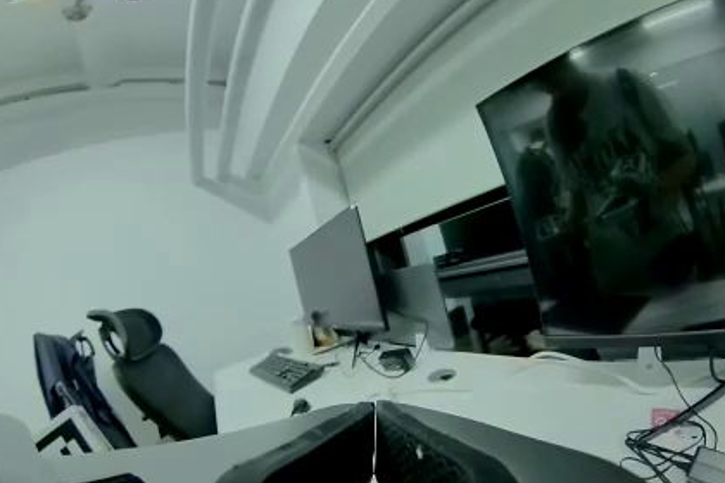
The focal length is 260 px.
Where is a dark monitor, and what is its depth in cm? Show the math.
Location: (334, 268)
Edges: (322, 227), (347, 327)
Size in the image = √((347 - 322)² + (327 - 227)²) = 103 px
Actual size ≈ 33.8 cm
Distance = focal length · actual size / size in the image = 260 · 33.8 / 103 = 85.3 cm
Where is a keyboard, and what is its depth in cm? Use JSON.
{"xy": [277, 370], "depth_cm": 83.3}
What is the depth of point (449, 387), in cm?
49.6
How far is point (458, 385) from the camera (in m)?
0.491
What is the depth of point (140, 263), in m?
1.324
